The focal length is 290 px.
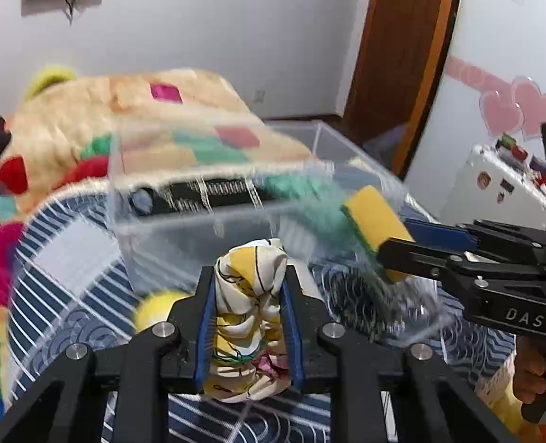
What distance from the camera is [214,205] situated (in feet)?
0.893

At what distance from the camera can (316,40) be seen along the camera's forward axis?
70.60 inches

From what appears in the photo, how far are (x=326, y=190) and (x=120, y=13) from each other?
141.0 centimetres

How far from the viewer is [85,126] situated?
20.75 inches

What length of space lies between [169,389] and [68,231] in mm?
237

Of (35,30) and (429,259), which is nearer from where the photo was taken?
(429,259)

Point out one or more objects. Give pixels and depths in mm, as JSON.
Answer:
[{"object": "yellow soft ball", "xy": [155, 308], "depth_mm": 155}, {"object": "sponge", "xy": [375, 218], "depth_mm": 189}, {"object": "colourful quilt", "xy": [117, 119], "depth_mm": 567}]

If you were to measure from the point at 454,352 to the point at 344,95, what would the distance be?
2.426 m

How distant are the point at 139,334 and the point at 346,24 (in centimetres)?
244.0

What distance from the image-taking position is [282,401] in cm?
16.5

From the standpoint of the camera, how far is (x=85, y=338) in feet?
0.531

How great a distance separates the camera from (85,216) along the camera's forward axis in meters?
0.251

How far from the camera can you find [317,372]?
0.221 ft

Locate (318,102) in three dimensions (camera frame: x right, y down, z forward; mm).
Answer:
(390, -969, 2227)

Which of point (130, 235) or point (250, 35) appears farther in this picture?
point (250, 35)

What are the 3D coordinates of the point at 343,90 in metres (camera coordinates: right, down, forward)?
(0.613, -1.102, 2.243)

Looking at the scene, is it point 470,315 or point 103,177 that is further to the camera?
point 103,177

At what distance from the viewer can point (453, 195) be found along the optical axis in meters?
0.808
